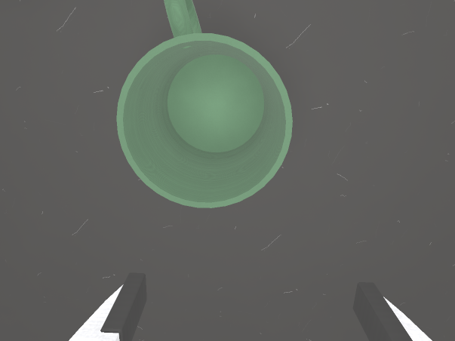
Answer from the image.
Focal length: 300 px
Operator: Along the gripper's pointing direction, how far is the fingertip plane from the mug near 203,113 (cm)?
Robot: 14.0 cm
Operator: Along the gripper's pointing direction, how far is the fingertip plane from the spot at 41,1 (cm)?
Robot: 14.5 cm
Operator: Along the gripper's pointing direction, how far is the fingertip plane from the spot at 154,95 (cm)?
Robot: 9.5 cm
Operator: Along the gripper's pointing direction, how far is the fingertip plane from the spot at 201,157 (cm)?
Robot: 12.0 cm
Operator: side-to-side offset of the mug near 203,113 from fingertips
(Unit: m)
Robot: left by 0.029 m
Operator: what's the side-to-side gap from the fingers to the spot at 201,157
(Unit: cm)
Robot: left by 2.9 cm
